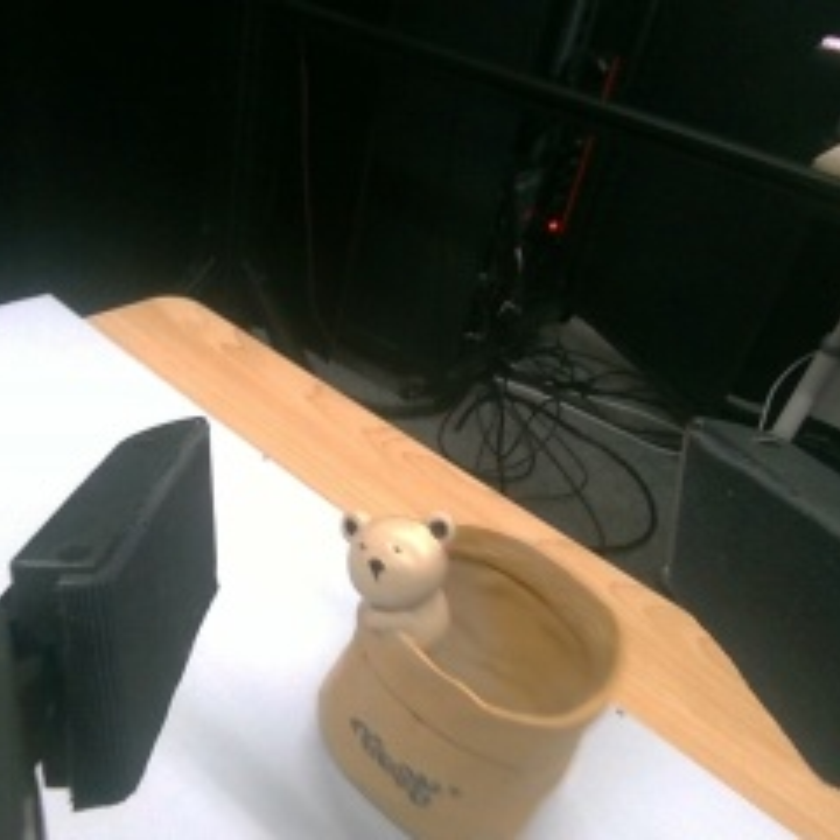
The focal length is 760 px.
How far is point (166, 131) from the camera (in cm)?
117.2
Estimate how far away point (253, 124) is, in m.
1.216
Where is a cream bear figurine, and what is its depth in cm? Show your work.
Location: (400, 547)
Endpoints: (394, 627), (399, 518)
Size in pixels = √((399 - 394)² + (627 - 518)²) = 109 px
Actual size ≈ 3.0 cm
Depth = focal length · actual size / size in pixels = 760 · 3.0 / 109 = 20.9 cm
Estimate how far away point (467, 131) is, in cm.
128.4
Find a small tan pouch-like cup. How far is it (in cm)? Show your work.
Location: (456, 722)
Endpoints: (397, 634), (565, 760)
Size in pixels = √((565 - 397)² + (760 - 634)²) = 210 px
Actual size ≈ 5.6 cm
Depth = focal length · actual size / size in pixels = 760 · 5.6 / 210 = 20.3 cm
